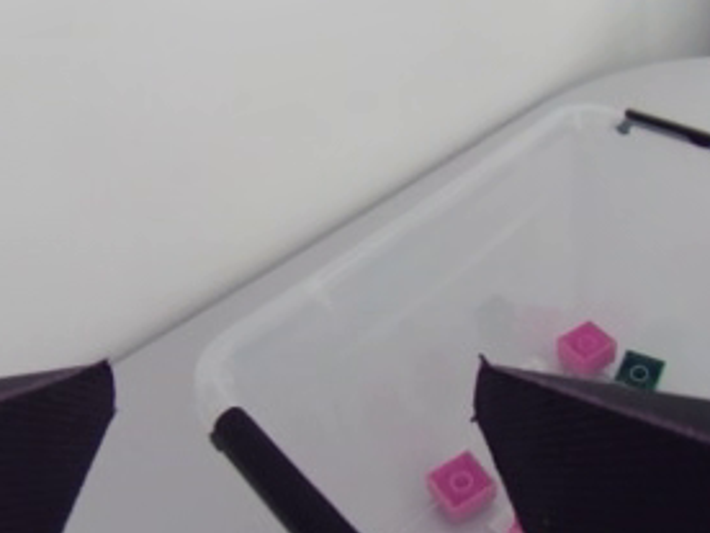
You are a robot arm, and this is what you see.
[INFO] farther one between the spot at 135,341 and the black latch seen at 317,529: the spot at 135,341
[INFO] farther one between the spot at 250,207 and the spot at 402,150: the spot at 402,150
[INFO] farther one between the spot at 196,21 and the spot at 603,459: the spot at 196,21
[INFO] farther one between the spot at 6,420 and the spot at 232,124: the spot at 232,124
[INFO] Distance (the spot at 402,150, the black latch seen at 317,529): 51.8 cm
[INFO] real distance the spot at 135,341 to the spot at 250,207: 16.8 cm
